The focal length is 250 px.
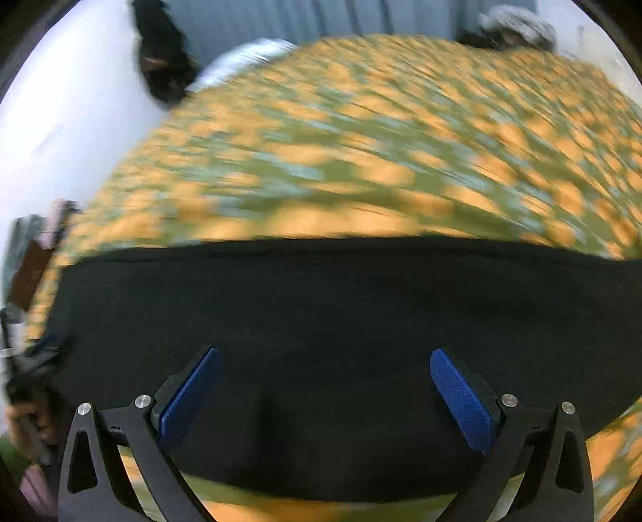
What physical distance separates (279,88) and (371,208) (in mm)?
444

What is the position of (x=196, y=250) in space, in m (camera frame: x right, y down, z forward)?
(-0.102, -0.020, 0.175)

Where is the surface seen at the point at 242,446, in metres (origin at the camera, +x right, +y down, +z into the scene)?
(-0.043, 0.089, 0.102)

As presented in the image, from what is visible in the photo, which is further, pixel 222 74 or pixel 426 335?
pixel 222 74

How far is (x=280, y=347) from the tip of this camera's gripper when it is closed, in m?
0.026

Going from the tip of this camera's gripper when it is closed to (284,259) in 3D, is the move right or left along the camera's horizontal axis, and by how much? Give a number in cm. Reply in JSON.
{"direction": "left", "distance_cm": 2.7}

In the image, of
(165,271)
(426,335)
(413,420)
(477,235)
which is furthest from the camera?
(165,271)

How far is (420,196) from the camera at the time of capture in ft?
0.540

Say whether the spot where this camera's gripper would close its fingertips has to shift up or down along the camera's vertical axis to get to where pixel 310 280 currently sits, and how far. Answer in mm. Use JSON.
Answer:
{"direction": "up", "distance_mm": 34}

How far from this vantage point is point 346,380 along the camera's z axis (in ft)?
0.374

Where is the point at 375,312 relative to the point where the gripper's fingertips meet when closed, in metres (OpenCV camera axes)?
(0.026, -0.017, 0.000)

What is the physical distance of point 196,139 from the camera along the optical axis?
1.093ft

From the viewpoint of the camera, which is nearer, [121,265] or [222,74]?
[121,265]

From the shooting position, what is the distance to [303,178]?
0.638 feet

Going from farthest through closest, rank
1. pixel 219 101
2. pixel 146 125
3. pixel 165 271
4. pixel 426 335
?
pixel 146 125 → pixel 219 101 → pixel 165 271 → pixel 426 335

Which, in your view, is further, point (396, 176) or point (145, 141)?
point (145, 141)

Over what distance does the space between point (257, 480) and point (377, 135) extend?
0.305 m

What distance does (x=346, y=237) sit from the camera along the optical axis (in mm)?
160

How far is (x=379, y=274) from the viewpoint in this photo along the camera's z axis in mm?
141

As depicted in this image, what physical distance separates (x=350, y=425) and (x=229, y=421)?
0.065 m

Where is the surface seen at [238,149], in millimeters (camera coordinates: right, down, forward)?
(-103, -152, 255)

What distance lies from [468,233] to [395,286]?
0.069 meters

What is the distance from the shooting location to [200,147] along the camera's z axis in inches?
11.64

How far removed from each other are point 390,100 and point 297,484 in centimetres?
44.3

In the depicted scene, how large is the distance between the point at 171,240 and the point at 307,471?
218 millimetres

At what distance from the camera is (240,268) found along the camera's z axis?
159 millimetres

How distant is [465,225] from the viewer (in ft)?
0.489
